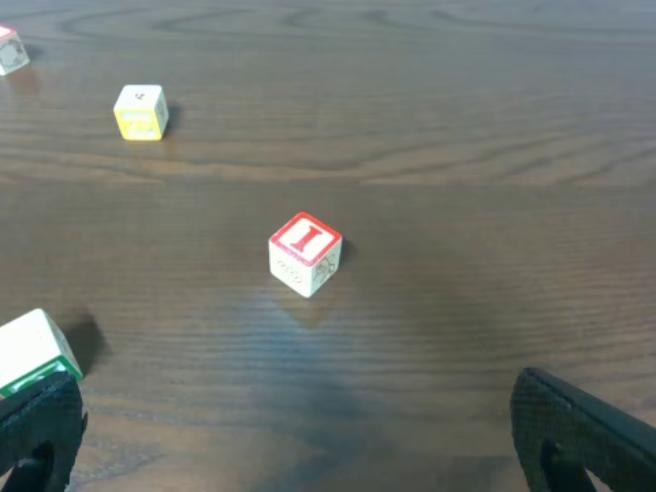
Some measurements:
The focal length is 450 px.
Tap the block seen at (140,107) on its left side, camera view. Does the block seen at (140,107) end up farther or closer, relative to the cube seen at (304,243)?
Closer.
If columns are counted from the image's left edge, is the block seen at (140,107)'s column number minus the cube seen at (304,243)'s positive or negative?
Negative.
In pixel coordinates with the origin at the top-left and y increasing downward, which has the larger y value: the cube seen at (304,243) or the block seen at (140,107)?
The cube.
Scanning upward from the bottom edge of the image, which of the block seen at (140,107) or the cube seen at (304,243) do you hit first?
The cube.
